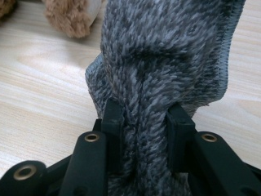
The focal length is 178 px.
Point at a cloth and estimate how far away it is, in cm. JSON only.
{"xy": [164, 61], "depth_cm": 8.1}
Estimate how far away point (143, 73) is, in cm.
8.4
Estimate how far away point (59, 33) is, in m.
0.217
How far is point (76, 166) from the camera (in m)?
0.057
